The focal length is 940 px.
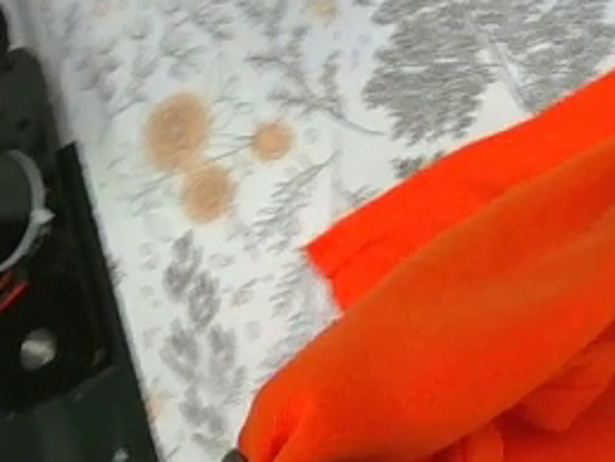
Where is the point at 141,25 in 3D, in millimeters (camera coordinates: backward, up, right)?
(-499, 105, -86)

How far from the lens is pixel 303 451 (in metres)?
0.127

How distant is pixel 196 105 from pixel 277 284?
0.107 meters

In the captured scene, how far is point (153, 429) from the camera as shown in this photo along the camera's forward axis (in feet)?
1.379

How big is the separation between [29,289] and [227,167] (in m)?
0.122

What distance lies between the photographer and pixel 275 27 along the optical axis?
45.8 cm

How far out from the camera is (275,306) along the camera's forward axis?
1.349 ft

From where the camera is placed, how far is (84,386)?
1.461 feet

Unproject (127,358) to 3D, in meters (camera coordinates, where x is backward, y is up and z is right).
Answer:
(-0.441, -0.061, -0.086)

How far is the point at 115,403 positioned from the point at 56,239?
0.094m

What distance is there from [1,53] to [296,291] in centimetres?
23.9

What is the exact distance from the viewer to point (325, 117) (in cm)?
43.0

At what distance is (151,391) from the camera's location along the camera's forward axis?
42.7 cm

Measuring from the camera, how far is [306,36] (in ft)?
1.471

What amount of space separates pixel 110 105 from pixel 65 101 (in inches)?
1.26

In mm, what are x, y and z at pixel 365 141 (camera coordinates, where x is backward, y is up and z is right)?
(-416, 38, 25)

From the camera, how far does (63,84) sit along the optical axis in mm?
513
